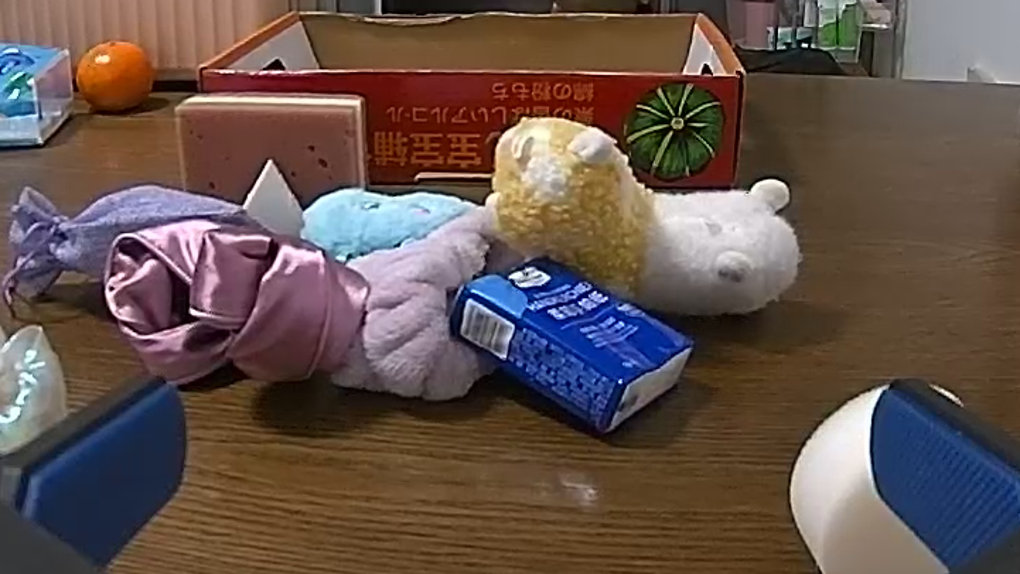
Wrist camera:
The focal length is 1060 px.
**First claim: the blue tissue pack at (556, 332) is not nearer the camera than the pink sponge block at (313, 135). Second claim: the pink sponge block at (313, 135) is not nearer the camera than the blue tissue pack. Which is accurate, the first claim or the second claim?**
The second claim

**Would pushing the lilac drawstring pouch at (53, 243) to the left, as seen from the camera, move it toward the blue tissue pack?**
No

**Cropping in from just one edge, from which edge, top or bottom, would the lilac drawstring pouch survive longer than the blue tissue pack?**
Bottom

**With image x growing to the right, if the target is the lilac drawstring pouch and the gripper is at the pink sponge block at (313, 135), is the error (target x minus gripper x) positive or negative?**
Negative

**If this photo were mirrored left-to-right, would the blue tissue pack then appear to the left of the pink sponge block at (313, 135)?**
Yes

**In a coordinate system for this image where y increases upward, would the blue tissue pack get a lower y value than the lilac drawstring pouch?**
Yes

